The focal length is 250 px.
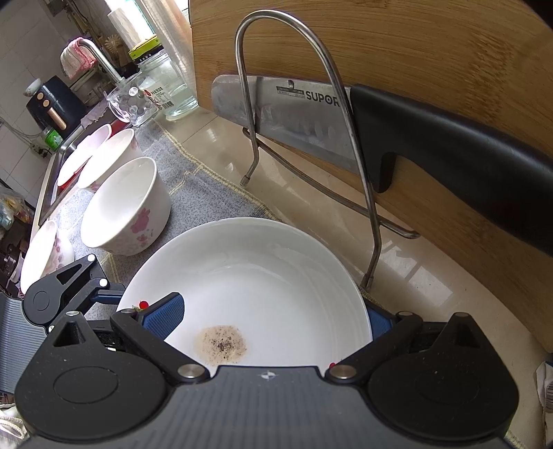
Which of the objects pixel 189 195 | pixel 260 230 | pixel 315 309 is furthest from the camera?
pixel 189 195

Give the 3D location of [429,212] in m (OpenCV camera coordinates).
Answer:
(0.072, -0.011, 0.098)

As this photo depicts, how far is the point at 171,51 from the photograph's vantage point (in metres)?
0.271

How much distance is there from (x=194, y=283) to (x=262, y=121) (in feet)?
0.392

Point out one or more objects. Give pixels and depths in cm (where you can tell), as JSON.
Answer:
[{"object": "SUPOR knife", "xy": [368, 118], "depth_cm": 8.6}, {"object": "flowered white bowl", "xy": [126, 207], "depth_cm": 26.6}, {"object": "wire rack", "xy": [307, 178]}, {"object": "upright wooden cutting board", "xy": [415, 52], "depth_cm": 6.7}]

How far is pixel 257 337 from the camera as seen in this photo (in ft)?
0.470

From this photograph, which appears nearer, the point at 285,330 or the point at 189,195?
the point at 285,330

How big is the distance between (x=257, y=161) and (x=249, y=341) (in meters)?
0.148

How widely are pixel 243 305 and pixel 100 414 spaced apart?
0.121 meters

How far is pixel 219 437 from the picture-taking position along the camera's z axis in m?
0.035

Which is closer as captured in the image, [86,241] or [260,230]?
[260,230]

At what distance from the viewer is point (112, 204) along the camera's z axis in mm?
253

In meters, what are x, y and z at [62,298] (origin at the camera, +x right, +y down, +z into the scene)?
(-0.189, 0.057, 0.177)

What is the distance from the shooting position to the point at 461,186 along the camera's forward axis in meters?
0.067

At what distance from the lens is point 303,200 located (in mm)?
205

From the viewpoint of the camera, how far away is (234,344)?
145 mm

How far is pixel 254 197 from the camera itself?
22.4 cm

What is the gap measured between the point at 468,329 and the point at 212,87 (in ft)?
0.775
